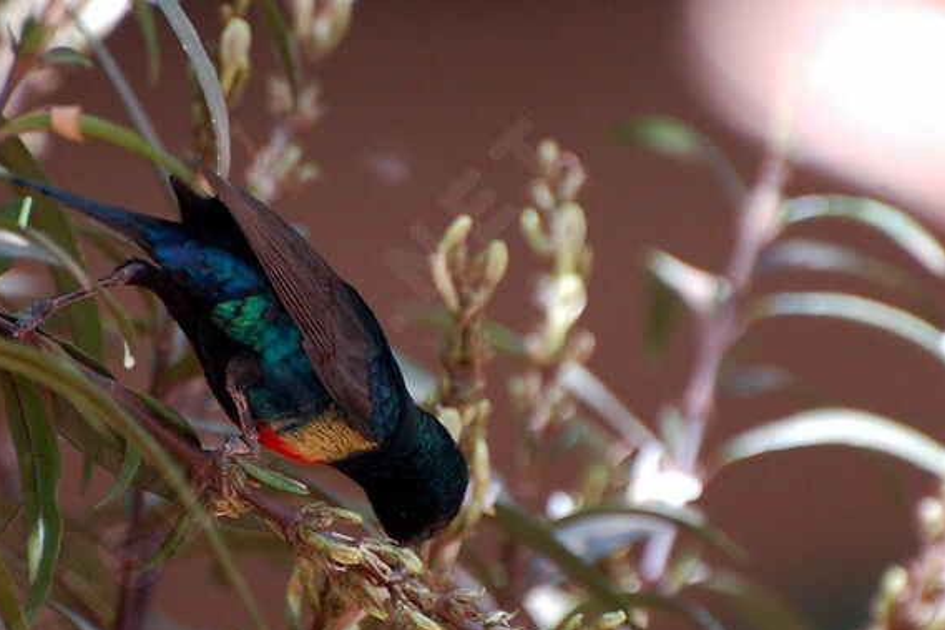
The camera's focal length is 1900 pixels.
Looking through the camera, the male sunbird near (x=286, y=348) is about 0.313 metres away.
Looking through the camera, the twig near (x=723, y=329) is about 0.381 metres away.
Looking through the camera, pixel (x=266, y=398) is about 0.314 metres away.
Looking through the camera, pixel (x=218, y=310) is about 0.305 metres away.
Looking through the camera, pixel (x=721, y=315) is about 0.383 metres away.
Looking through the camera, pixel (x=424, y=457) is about 0.314 metres away.
